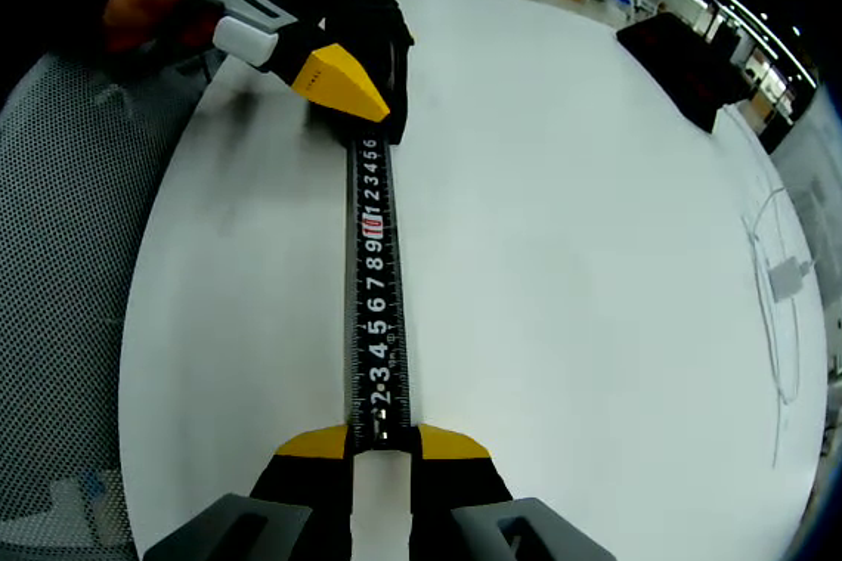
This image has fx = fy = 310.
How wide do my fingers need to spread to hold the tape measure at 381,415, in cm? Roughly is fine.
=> 2
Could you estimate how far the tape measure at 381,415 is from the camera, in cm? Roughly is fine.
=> 11
